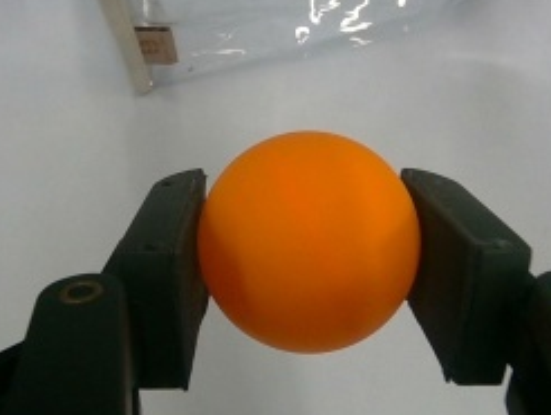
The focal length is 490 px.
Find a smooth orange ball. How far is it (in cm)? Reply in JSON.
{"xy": [310, 232], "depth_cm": 8.6}
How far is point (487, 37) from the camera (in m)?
0.278
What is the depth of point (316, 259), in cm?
8.5
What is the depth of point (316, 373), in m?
0.270
